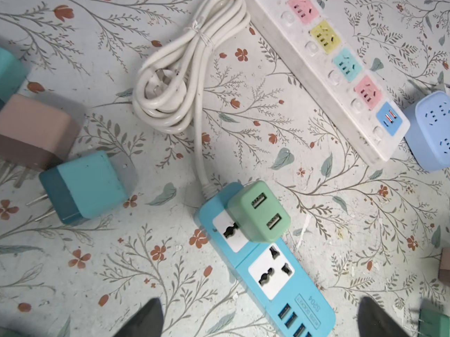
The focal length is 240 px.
1. The blue power strip near x=268, y=275 closer than 0.07 m to the fingertips? True or false?
false
